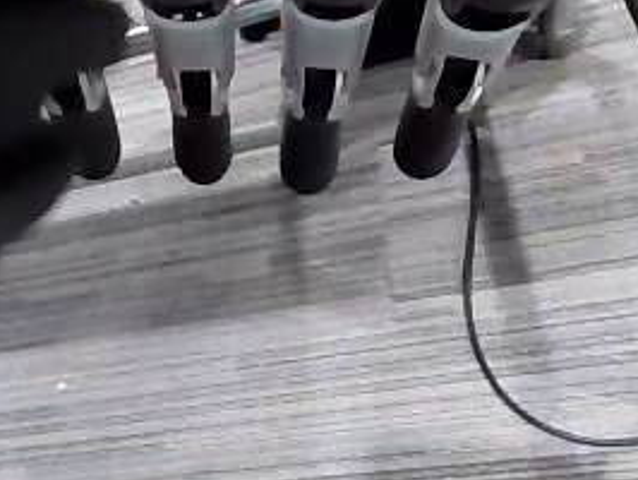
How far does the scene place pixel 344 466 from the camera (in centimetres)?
60.0

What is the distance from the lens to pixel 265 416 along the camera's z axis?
63.9cm

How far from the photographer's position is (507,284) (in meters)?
0.677

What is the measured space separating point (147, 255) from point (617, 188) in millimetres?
458

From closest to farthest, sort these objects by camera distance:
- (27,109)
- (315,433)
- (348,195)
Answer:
1. (27,109)
2. (315,433)
3. (348,195)

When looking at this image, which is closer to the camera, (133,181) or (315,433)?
(315,433)

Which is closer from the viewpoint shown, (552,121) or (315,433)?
(315,433)

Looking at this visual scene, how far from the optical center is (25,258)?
809 millimetres

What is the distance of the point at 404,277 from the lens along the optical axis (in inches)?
27.70

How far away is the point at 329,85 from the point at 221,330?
562 millimetres

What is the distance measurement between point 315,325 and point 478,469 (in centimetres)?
19.5

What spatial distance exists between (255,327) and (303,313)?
48mm

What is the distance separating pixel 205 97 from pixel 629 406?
0.531 meters

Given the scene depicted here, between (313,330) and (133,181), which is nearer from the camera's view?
(313,330)

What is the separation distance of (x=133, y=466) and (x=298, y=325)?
0.204m

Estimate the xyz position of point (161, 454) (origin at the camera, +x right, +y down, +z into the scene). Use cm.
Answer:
(-14.1, 19.5, 63.3)

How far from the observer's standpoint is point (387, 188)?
771 mm

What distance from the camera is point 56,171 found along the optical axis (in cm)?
6.2

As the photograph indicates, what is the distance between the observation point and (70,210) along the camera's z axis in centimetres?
84.3

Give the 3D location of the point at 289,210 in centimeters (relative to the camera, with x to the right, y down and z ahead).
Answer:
(-3.2, -3.1, 78.0)

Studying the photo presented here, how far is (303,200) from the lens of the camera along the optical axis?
0.784 m

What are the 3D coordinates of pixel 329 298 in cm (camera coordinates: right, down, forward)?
(1.0, 5.6, 70.4)

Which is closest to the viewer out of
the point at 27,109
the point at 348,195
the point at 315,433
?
the point at 27,109
